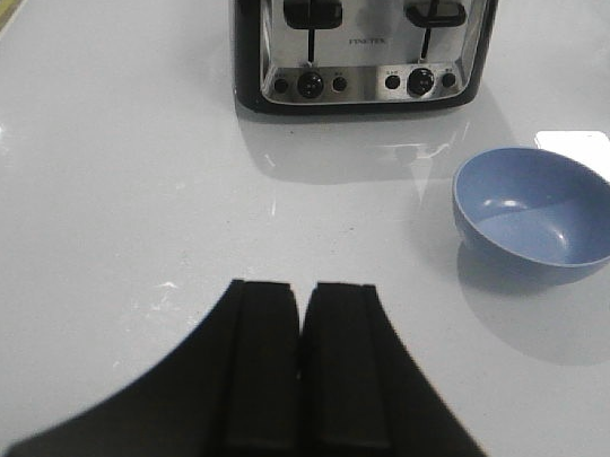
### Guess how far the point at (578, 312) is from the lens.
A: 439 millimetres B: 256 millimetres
A

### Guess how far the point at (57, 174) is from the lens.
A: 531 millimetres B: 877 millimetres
A

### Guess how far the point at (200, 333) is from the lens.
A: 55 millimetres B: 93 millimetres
B

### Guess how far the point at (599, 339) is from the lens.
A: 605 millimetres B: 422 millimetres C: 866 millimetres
B

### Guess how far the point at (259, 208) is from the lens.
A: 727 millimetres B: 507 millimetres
B

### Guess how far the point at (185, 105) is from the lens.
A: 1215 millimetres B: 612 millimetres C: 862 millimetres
B

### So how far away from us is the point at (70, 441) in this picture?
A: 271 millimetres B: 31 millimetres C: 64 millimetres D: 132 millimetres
C

